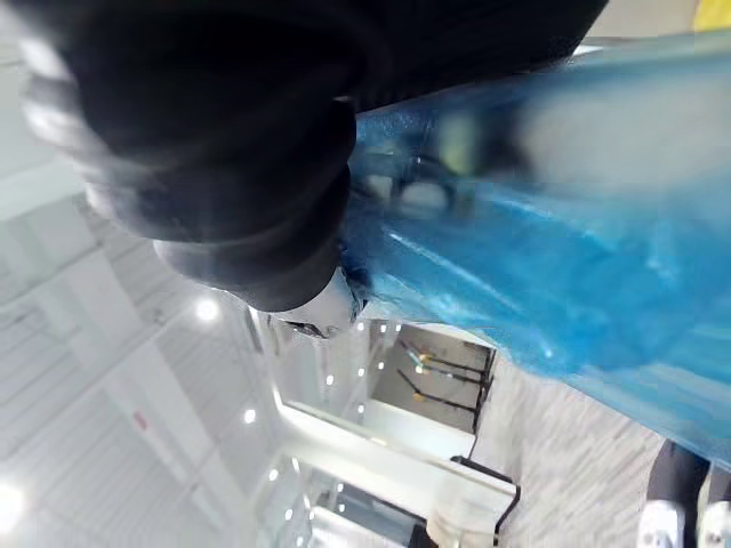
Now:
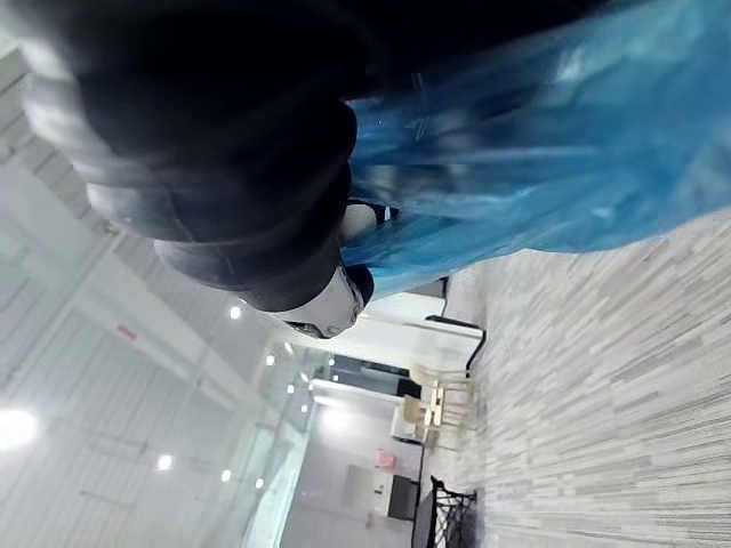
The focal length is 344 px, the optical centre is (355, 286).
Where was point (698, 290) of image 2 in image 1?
out of view
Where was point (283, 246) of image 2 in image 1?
on the gripper
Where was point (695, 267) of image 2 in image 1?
out of view
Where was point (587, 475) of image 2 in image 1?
out of view
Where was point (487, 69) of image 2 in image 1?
moved
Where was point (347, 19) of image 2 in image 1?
on the gripper
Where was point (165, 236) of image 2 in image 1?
on the gripper
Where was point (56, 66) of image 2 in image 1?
moved
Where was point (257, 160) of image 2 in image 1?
on the gripper
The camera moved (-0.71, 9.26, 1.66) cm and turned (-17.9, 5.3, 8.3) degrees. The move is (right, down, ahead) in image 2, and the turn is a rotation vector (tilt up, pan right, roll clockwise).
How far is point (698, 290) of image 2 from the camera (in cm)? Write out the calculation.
Same point in image 1: out of view, so can't triangulate
Estimated depth ~ 106.4 cm
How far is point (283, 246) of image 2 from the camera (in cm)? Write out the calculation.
Same point in image 1: it moves with the camera, so can't triangulate
Estimated depth ~ 8.7 cm
